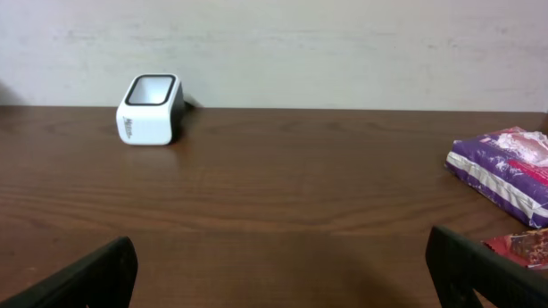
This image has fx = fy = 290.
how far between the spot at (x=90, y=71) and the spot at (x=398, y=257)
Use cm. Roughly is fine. 64 centimetres
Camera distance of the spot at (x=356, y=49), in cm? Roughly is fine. 54 centimetres
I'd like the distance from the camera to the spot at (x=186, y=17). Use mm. 525 millimetres
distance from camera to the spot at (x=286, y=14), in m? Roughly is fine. 0.52 metres
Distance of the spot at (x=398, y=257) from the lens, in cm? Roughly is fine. 29 centimetres
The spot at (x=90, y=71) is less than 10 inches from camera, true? Nope
